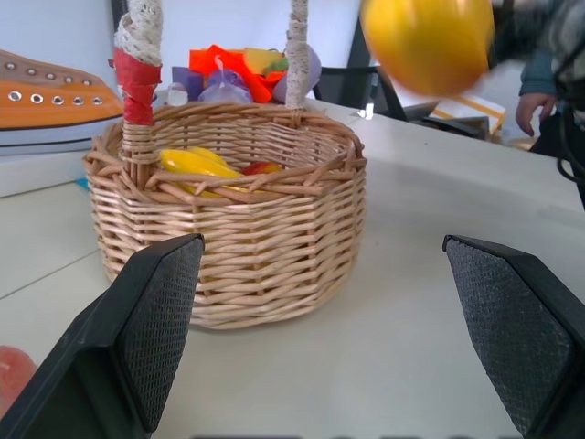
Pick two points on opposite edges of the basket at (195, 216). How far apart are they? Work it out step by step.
Real size ≈ 17.1 cm
Opposite edges: (93, 216), (363, 216)
Size in the image = 363 − 93 = 270 px
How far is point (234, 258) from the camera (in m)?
0.201
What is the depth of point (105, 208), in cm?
20.6
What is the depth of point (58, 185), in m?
0.389
